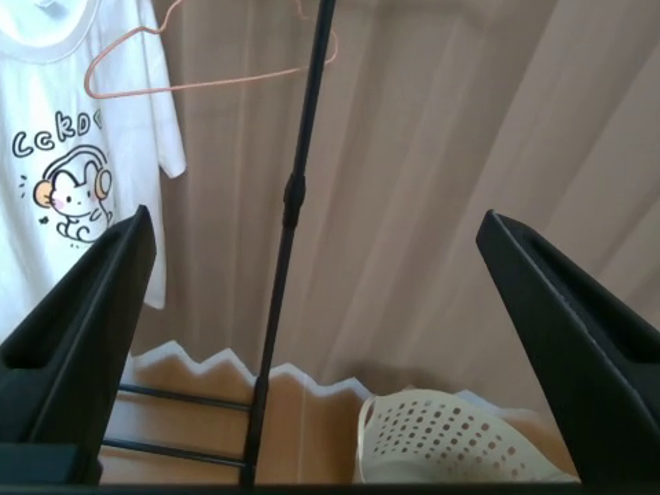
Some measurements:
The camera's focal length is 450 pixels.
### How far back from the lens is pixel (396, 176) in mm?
911

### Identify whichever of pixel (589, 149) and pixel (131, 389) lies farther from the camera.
pixel (131, 389)

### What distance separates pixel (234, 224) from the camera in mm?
1058

